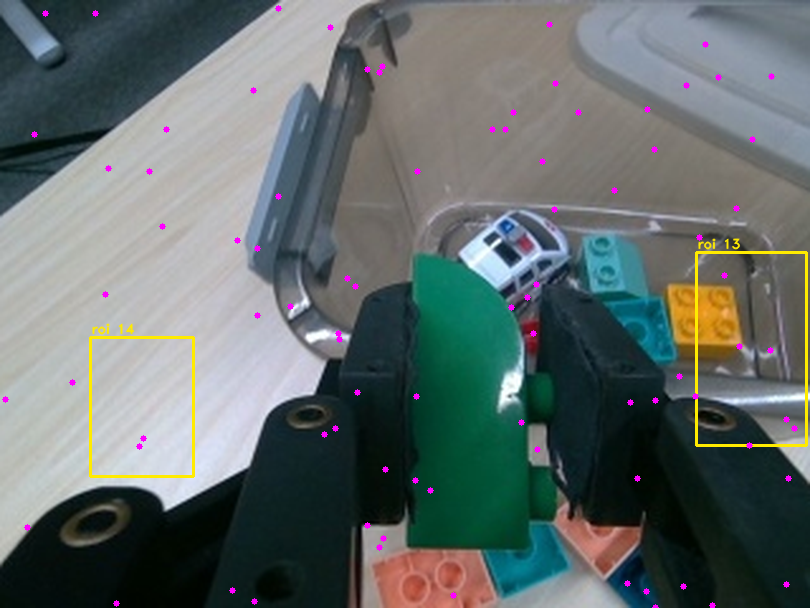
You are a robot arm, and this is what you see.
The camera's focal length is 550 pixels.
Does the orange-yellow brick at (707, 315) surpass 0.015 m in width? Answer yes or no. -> Yes
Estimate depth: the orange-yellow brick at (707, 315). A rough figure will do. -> Roughly 0.26 m
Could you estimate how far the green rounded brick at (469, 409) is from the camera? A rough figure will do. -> Roughly 0.09 m
